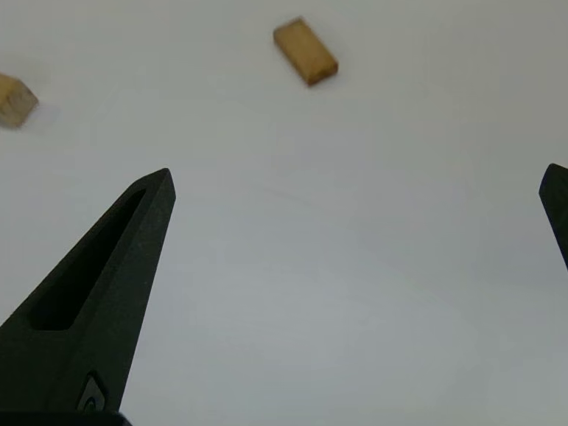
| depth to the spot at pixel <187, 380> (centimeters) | 28.5 |
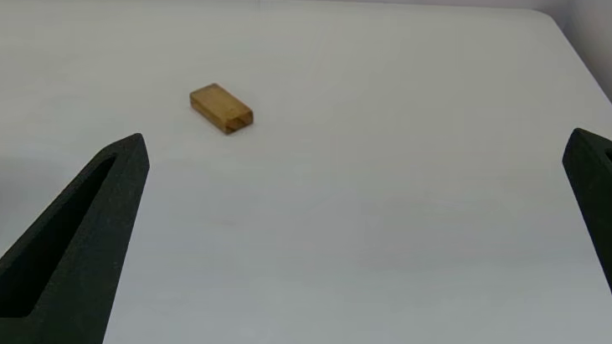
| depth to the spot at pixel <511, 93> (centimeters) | 49.4 |
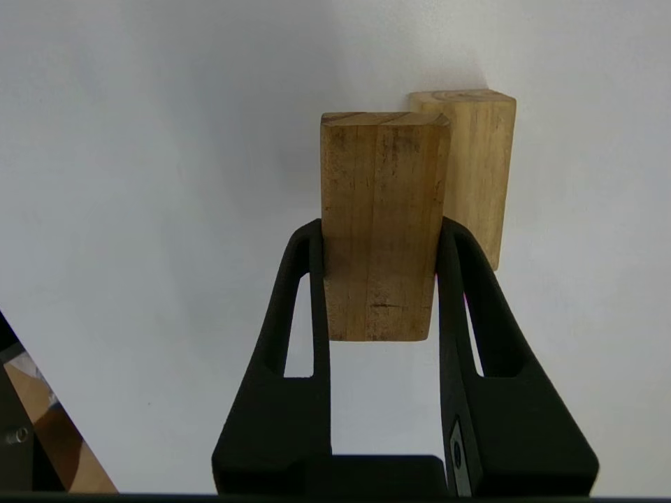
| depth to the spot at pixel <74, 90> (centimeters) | 16.9 |
